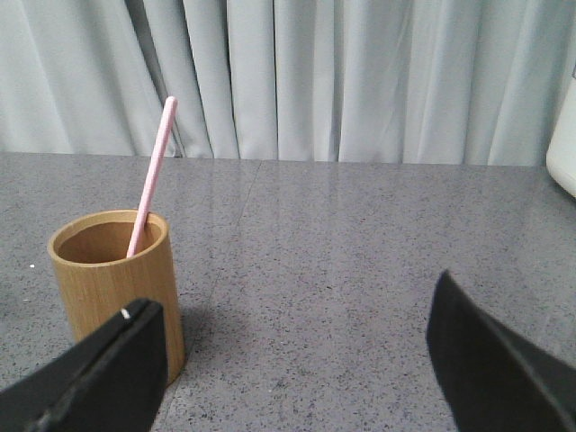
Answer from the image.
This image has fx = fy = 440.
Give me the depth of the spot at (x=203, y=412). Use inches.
approx. 13.4 in

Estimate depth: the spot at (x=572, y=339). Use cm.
approx. 40.6 cm

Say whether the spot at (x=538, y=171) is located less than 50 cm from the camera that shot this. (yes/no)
no

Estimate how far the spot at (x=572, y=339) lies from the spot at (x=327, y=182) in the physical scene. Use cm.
approx. 39.8 cm

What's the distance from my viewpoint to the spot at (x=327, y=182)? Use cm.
approx. 71.5 cm

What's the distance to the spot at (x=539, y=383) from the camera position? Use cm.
approx. 7.2 cm

